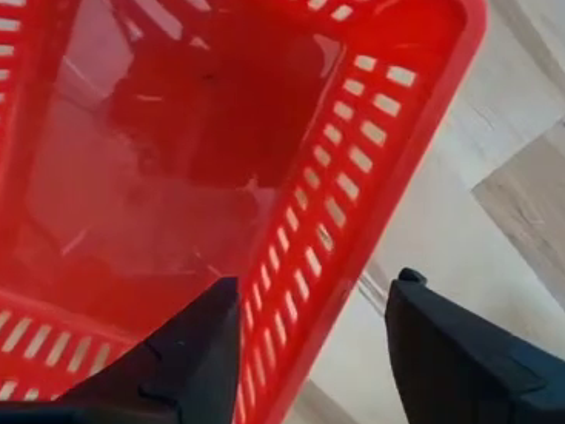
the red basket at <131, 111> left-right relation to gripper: Left.
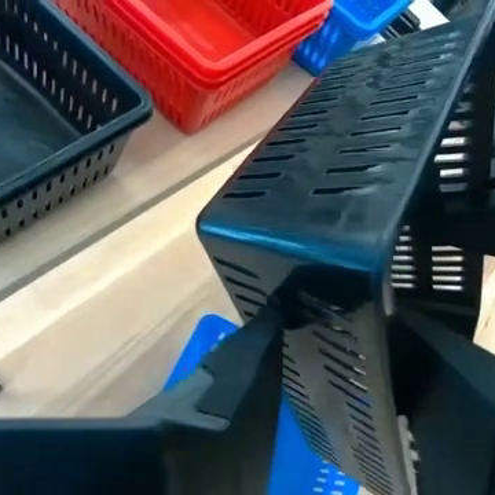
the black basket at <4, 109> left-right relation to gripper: Left.
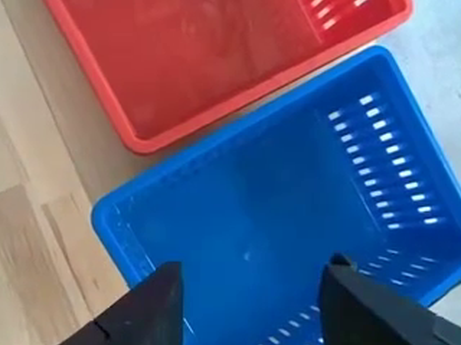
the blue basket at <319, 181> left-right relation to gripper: Right.
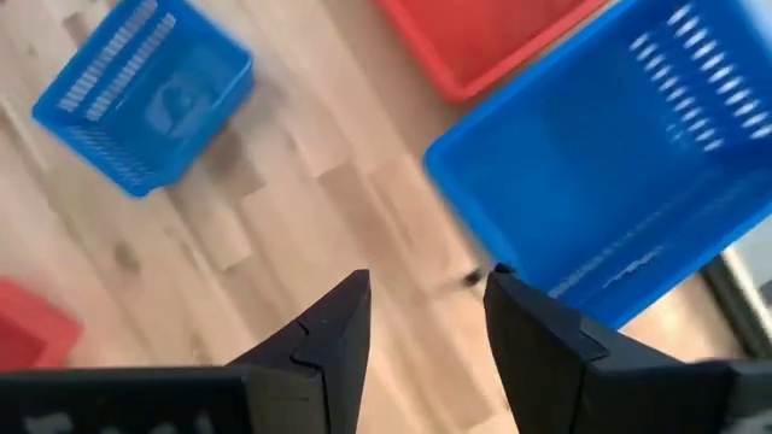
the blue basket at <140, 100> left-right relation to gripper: Left.
